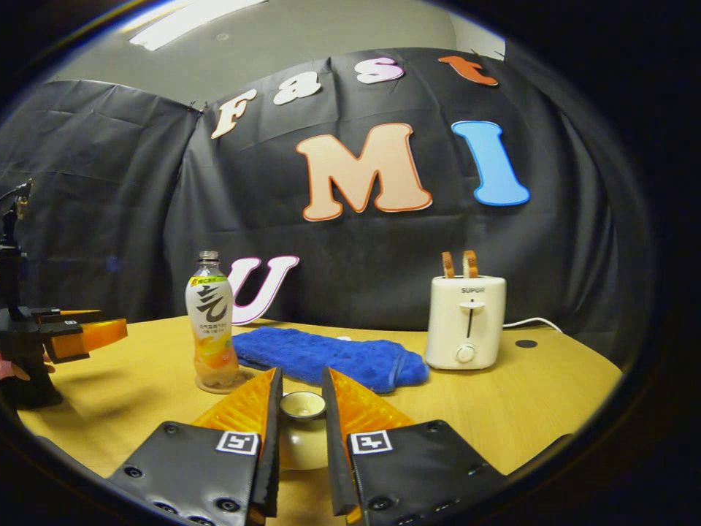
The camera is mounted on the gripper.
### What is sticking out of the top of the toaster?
Two slices of bread

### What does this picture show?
A fisheye view shows a black and orange gripper over a wooden table holding a drink bottle, a blue cloth, a small round container and a white toaster, with colorful letters on a black curtain behind.

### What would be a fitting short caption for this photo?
A robot gripper faces a tabletop with household items in front of a black curtain decorated with letters.

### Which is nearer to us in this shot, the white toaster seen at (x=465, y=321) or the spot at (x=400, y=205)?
the white toaster seen at (x=465, y=321)

